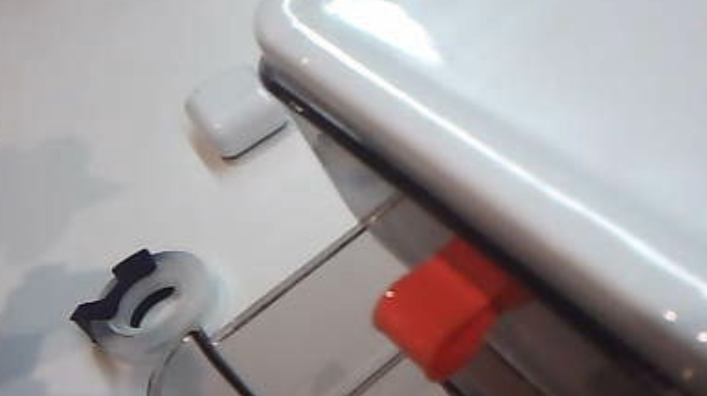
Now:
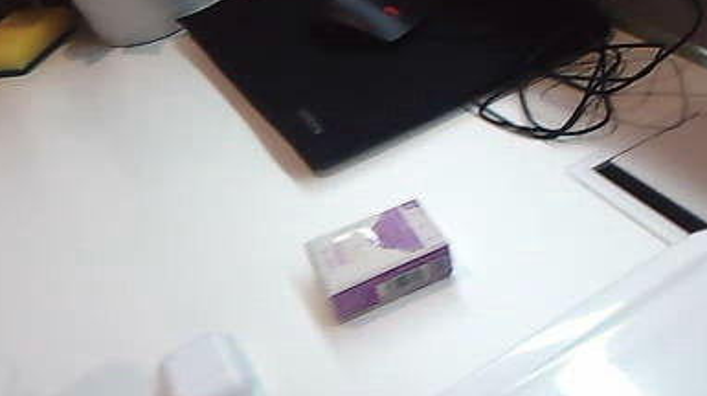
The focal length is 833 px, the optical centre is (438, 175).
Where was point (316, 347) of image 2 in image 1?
hidden
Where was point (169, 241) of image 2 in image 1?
[179, 15]
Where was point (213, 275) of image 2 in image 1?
[229, 34]
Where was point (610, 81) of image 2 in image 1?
out of view
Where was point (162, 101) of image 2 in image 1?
out of view
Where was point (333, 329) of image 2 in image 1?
hidden
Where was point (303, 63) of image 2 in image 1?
out of view
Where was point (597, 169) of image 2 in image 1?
out of view
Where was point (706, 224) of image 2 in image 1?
out of view
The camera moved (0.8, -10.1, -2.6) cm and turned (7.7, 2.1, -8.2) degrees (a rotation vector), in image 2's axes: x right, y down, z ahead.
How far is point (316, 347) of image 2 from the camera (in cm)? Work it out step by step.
Match in image 1: hidden, so can't triangulate
Depth ~ 46.6 cm
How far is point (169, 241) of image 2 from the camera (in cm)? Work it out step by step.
Match in image 1: (179, 15)
Lens distortion: small
Without the rotation = (179, 15) rotated by (-7.7, -2.1, 8.2) degrees = (168, 90)
Disparity in y = 90 - 241 = -151 px
Pixels from centre = 90 - 175 = -85 px
Depth = (focal length * move down - pixels from centre * move ahead) / disparity = (833 * (-10.1) - (-85) * (-2.6)) / (-151) = (-8413.3 - 221) / (-151) = -8634.3 / (-151) = 57.2 cm
